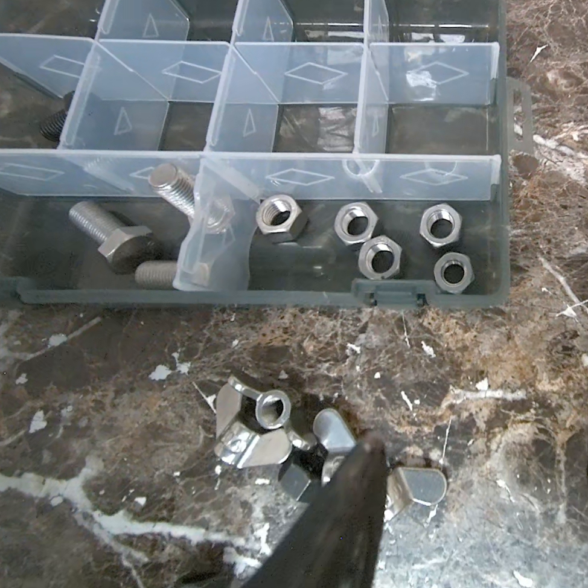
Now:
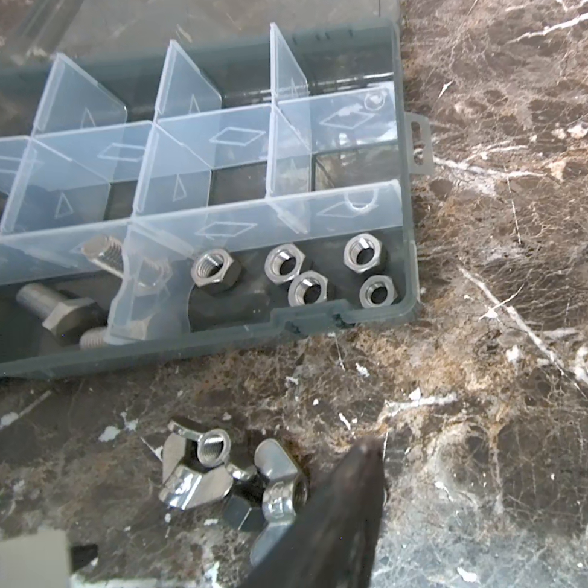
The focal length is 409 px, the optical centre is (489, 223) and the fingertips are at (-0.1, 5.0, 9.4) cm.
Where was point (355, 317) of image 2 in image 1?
[437, 301]
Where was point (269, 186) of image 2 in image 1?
[357, 140]
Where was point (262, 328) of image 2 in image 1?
[341, 298]
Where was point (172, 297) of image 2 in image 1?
[235, 241]
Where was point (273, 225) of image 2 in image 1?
[347, 179]
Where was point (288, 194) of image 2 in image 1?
[373, 151]
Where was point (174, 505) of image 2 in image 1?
[227, 461]
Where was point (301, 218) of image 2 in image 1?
[378, 178]
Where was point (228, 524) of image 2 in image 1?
[281, 488]
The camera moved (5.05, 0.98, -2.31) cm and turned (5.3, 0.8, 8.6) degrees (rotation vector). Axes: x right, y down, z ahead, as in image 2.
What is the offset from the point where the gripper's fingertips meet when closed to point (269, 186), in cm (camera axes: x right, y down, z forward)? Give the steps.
Match in image 1: (357, 140)
Lens distortion: small
Corrected for the turn = (357, 140) rotated by (-5.3, -0.8, -8.6) degrees = (344, 199)
Parallax in x = 344 - 269 = 75 px
Pixels from centre = 344 - 489 = -145 px
Depth = (focal length × move right - pixels from centre × move ahead) / parallax = (409 × 5.05 - (-145) × (-2.31)) / 75 = (2065.45 - 334.95) / 75 = 1730.5 / 75 = 23.1 cm
Right of the camera ≈ -12.4 cm
Down from the camera ≈ -1.9 cm
From the fingertips = (right, down, depth) - fingertips = (-12.4, -1.9, 23.1) - (-0.1, 5.0, 9.4) = (-12.3, -6.9, 13.7) cm
Between the fingers? no
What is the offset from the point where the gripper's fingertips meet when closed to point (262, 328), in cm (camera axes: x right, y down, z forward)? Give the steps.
Match in image 1: (341, 298)
Lens distortion: small
Corrected for the turn = (341, 298) rotated by (-5.3, -0.8, -8.6) degrees = (347, 361)
Parallax in x = 347 - 262 = 85 px
Pixels from centre = 347 - 489 = -142 px
Depth = (focal length × move right - pixels from centre × move ahead) / parallax = (409 × 5.05 - (-142) × (-2.31)) / 85 = (2065.45 - 328.02) / 85 = 1737.43 / 85 = 20.4 cm
Right of the camera ≈ -11.3 cm
Down from the camera ≈ 5.0 cm
From the fingertips = (right, down, depth) - fingertips = (-11.3, 5.0, 20.4) - (-0.1, 5.0, 9.4) = (-11.2, 0.0, 11.0) cm
Between the fingers? no
